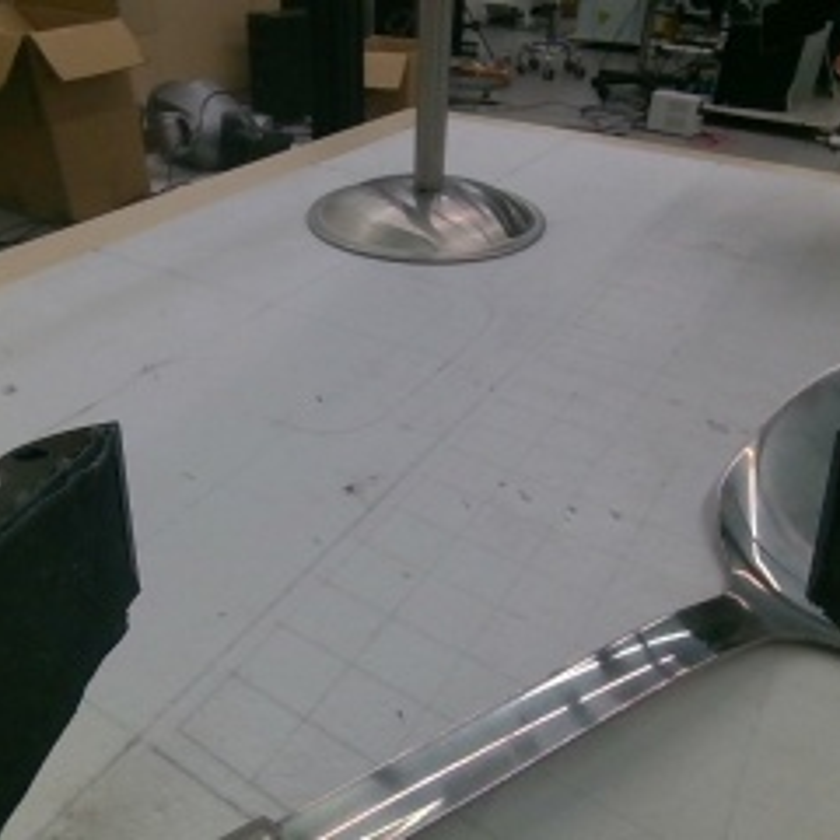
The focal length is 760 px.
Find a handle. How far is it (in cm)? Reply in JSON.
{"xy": [449, 771], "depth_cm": 17.6}
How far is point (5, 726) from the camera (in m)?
0.063
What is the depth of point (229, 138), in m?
2.460
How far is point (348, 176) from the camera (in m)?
0.561
